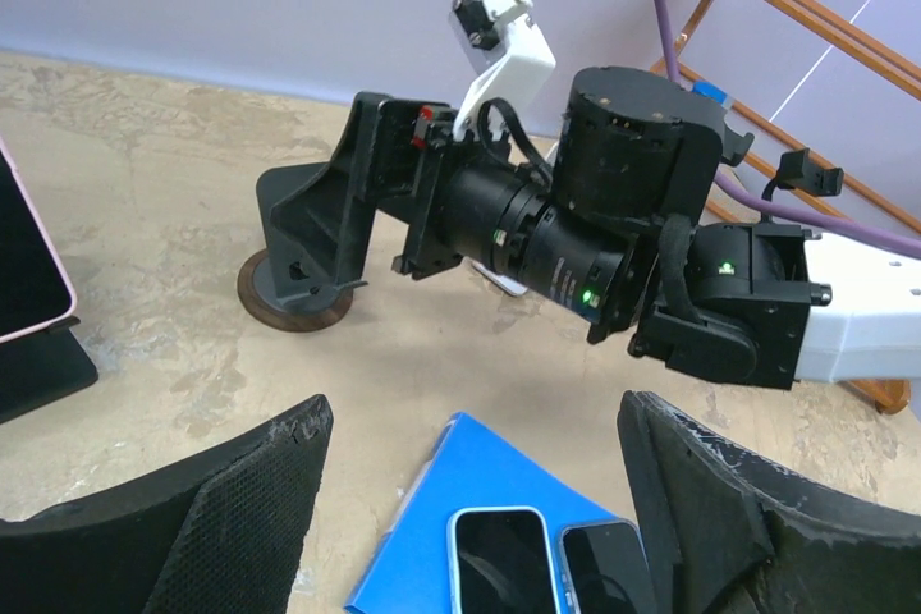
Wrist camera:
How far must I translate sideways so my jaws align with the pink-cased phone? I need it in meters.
0.264 metres to the left
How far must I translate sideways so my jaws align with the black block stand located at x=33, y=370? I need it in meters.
0.303 metres to the left
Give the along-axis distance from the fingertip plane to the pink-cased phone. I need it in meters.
0.124 metres
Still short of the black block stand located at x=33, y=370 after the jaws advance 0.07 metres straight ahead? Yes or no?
yes
